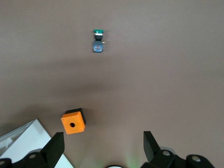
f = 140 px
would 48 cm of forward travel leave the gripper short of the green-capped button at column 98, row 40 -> Nope.
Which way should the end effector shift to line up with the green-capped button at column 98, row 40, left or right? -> left
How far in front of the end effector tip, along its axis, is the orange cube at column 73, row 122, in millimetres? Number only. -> 366
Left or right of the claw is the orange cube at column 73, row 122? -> left
